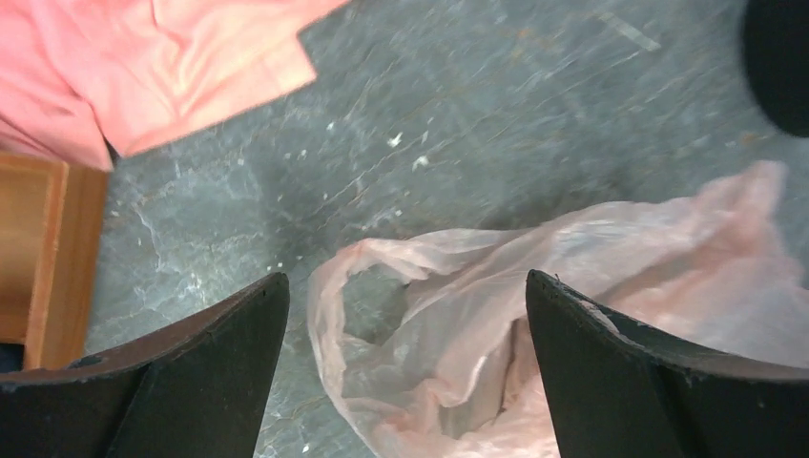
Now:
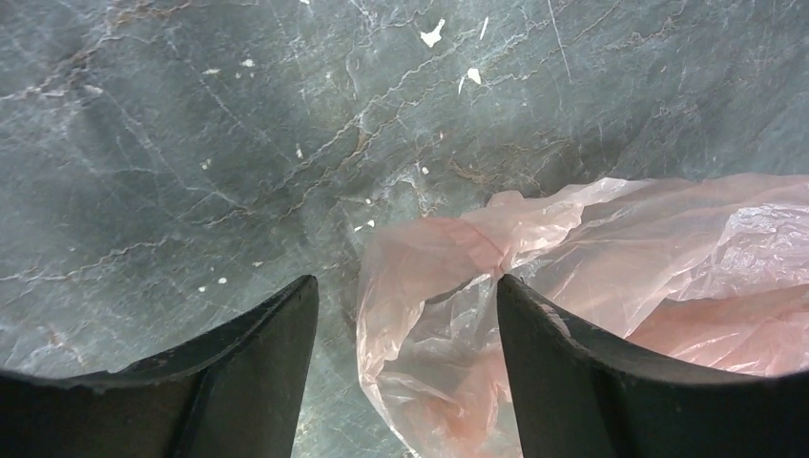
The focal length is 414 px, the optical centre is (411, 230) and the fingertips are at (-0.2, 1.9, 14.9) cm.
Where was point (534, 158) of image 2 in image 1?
[476, 212]
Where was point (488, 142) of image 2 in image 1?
[440, 198]
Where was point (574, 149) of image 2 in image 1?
[507, 208]
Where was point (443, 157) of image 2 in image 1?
[409, 205]
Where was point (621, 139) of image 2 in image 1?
[546, 204]
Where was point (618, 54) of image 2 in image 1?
[523, 150]
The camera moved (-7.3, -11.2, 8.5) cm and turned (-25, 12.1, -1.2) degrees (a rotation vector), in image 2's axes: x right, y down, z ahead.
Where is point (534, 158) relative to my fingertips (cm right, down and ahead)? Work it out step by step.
Same point in image 1: (476, 212)
Lens distortion: small
Corrected for the turn = (476, 212) rotated by (25, -12.1, 1.2) degrees = (392, 16)
Disparity in x = 392 - 534 = -142 px
Pixels from centre = 392 - 411 = -19 px
Depth = (focal length * move right - pixels from centre * move ahead) / disparity = (414 * (-7.3) - (-19) * 8.5) / (-142) = (-3022.2 - (-161.5)) / (-142) = -2860.7 / (-142) = 20.1 cm
Right of the camera = (x - centre x) * depth / focal length = (534 - 411) * 20.1 / 414 = 6.0 cm
Down from the camera = (y - centre y) * depth / focal length = (158 - 230) * 20.1 / 414 = -3.5 cm
From the fingertips = (right, down, depth) - fingertips = (6.0, -3.5, 20.1) - (-0.2, 1.9, 14.9) = (6.2, -5.4, 5.2) cm
Between the fingers? no
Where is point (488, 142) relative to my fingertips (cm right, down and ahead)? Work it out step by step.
Same point in image 1: (440, 198)
Lens distortion: small
Corrected for the turn = (440, 198) rotated by (25, -12.1, 1.2) degrees = (351, -6)
Disparity in y = -6 - 142 = -148 px
Pixels from centre = -6 - 230 = -236 px
Depth = (focal length * move down - pixels from centre * move ahead) / disparity = (414 * (-11.2) - (-236) * 8.5) / (-148) = (-4636.8 - (-2006)) / (-148) = -2630.8 / (-148) = 17.8 cm
Right of the camera = (x - centre x) * depth / focal length = (488 - 411) * 17.8 / 414 = 3.3 cm
Down from the camera = (y - centre y) * depth / focal length = (142 - 230) * 17.8 / 414 = -3.8 cm
From the fingertips = (right, down, depth) - fingertips = (3.3, -3.8, 17.8) - (-0.2, 1.9, 14.9) = (3.5, -5.7, 2.9) cm
Between the fingers? no
